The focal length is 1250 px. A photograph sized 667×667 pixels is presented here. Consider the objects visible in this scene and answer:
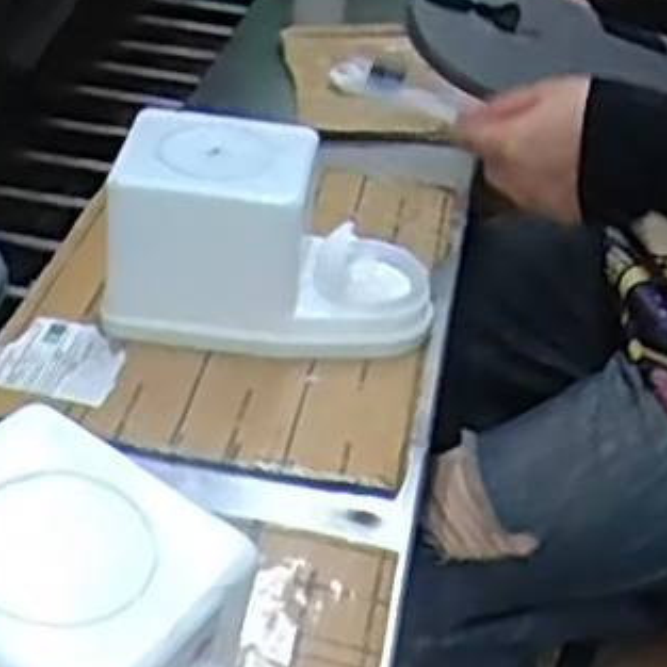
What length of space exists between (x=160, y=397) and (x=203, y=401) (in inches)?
0.93

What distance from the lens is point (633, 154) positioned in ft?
2.264

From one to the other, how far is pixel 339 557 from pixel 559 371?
52.6cm

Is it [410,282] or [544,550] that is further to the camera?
[544,550]

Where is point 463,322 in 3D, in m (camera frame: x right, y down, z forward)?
(0.115, -0.009, 1.117)

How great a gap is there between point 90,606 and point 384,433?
0.305 m

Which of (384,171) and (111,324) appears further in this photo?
(384,171)

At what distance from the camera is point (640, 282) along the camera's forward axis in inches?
36.08

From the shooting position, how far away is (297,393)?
0.708m

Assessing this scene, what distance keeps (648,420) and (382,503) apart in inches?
11.67

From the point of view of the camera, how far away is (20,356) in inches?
27.92

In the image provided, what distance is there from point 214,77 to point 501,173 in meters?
0.540

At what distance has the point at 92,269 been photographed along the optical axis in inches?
30.72

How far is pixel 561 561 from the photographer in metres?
0.860

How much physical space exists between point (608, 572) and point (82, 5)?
2.413 ft

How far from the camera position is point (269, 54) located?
3.715ft

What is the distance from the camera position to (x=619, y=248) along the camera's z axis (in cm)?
93.6

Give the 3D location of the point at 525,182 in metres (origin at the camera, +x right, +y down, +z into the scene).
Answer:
(0.105, -0.083, 0.693)

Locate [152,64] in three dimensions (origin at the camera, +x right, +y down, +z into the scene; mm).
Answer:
(-173, -256, 1190)

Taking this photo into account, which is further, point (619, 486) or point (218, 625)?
point (619, 486)

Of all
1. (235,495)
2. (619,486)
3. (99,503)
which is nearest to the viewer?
(99,503)

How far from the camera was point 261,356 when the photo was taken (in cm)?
73.8

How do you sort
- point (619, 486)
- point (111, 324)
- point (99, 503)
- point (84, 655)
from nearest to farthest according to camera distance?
1. point (84, 655)
2. point (99, 503)
3. point (111, 324)
4. point (619, 486)
